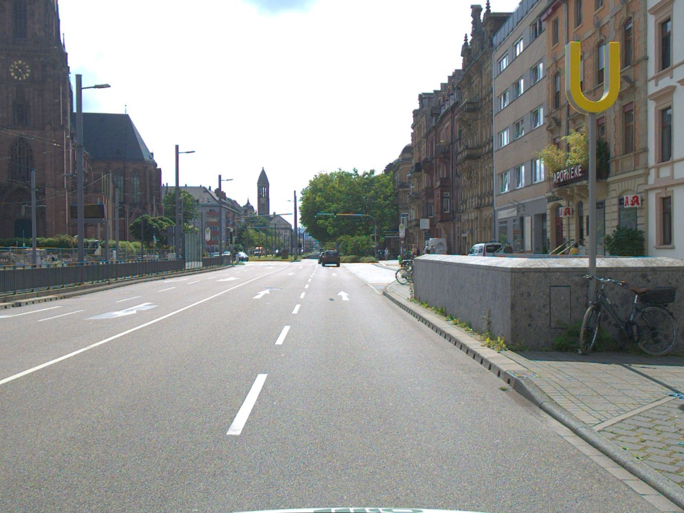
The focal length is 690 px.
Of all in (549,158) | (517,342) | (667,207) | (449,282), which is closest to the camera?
(517,342)

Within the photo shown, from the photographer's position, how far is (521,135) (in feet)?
162

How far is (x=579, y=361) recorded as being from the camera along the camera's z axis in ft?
30.6

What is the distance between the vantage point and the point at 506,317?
11.0 metres

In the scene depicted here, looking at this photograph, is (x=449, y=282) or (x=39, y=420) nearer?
(x=39, y=420)

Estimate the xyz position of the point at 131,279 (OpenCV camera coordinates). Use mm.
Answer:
(-11182, 1172, 36568)

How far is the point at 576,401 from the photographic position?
278 inches

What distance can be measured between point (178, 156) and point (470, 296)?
39.8 metres

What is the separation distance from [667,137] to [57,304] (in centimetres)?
2475

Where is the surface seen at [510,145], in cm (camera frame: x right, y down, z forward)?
(1249, -784, 5134)

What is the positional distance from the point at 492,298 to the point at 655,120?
21265 millimetres

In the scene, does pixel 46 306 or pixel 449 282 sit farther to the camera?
pixel 46 306

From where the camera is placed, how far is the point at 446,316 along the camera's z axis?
51.7 feet

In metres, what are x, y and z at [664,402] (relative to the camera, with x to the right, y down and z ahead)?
(3.28, 1.42, 7.09)

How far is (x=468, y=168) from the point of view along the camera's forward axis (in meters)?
63.9

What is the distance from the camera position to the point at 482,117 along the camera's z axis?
200 ft

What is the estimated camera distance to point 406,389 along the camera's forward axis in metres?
7.91

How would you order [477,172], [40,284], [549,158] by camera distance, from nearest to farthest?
[40,284]
[549,158]
[477,172]

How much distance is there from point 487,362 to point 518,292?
4.58 feet

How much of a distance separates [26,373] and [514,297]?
6.92 meters

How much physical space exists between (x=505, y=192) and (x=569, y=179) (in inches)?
646

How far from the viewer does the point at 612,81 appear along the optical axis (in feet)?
34.1

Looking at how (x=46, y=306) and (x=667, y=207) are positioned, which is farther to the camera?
(x=667, y=207)
